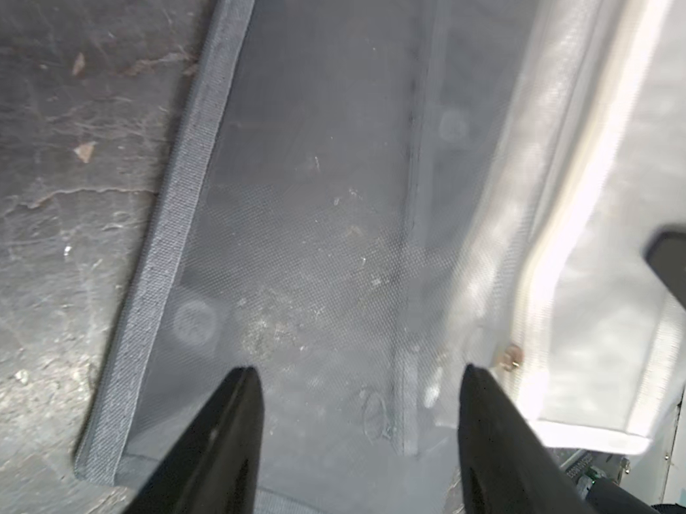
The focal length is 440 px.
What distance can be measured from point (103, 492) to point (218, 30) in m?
0.16

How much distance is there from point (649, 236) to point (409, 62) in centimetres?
12.8

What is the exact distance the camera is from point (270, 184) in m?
0.17

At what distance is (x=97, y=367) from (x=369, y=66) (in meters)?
0.15

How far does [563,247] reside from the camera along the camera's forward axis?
188 millimetres

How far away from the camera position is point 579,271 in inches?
7.57

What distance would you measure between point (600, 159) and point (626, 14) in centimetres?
5.1

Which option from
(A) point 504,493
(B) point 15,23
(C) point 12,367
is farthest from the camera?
(C) point 12,367

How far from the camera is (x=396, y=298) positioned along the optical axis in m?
0.23

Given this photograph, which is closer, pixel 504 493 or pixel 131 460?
pixel 504 493

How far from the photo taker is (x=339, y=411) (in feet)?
0.75

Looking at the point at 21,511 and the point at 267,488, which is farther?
the point at 267,488

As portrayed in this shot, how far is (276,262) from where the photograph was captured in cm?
18.6

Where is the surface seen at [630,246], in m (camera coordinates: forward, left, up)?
(0.187, -0.124, 0.005)

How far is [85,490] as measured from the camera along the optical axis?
164 mm

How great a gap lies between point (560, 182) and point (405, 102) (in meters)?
0.08

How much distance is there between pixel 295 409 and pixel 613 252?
156 millimetres

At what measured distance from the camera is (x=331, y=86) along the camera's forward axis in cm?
17.9

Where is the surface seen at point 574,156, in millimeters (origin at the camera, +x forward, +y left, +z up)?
(178, -97, 40)

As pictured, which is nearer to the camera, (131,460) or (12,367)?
(12,367)

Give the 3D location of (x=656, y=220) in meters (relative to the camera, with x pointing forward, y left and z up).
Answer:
(0.182, -0.133, 0.015)

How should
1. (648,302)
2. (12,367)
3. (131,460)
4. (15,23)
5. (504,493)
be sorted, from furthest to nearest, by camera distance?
1. (648,302)
2. (131,460)
3. (12,367)
4. (15,23)
5. (504,493)

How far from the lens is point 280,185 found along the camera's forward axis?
0.18 metres
